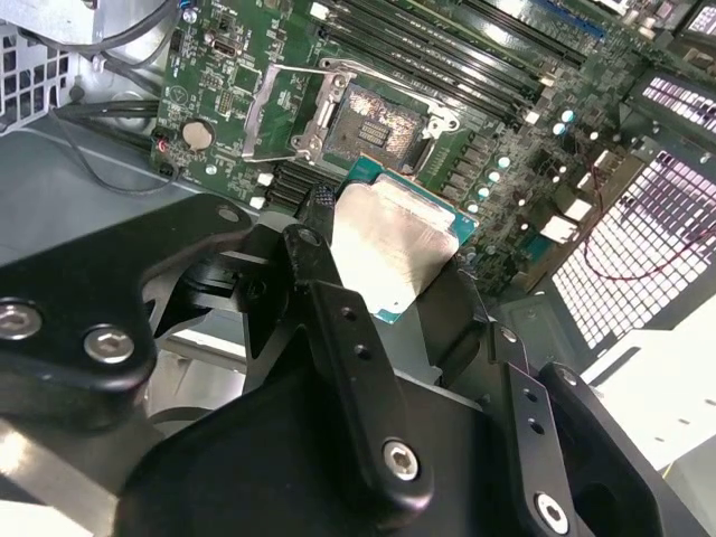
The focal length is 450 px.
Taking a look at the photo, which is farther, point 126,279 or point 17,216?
point 17,216

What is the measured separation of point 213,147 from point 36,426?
0.29 m

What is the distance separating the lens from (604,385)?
26.0 centimetres

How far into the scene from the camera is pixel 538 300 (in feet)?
1.06

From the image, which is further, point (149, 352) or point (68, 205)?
point (68, 205)

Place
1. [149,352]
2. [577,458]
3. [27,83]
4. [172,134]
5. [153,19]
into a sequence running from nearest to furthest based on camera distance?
[149,352] → [577,458] → [153,19] → [27,83] → [172,134]

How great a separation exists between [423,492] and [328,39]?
10.88 inches

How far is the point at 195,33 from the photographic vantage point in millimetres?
276

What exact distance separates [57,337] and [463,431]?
0.222 feet

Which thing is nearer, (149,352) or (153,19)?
(149,352)

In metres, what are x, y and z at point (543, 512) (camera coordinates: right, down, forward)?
(0.028, 0.037, 0.066)

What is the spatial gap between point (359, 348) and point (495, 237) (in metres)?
0.30

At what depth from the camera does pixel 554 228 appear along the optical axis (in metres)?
0.32

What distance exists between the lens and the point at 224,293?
0.11 meters

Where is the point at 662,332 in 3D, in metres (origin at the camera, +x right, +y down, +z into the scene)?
(0.160, 0.035, 0.228)

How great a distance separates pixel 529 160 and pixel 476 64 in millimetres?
81

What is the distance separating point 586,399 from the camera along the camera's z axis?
103 mm

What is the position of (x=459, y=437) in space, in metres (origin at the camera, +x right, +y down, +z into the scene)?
(0.019, 0.031, 0.081)

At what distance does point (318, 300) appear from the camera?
0.09 metres

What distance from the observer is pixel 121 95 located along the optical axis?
1.035 ft

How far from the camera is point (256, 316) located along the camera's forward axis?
10.8 centimetres

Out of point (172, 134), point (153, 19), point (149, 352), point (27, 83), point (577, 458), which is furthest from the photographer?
point (172, 134)

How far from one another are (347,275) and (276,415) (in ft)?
0.26
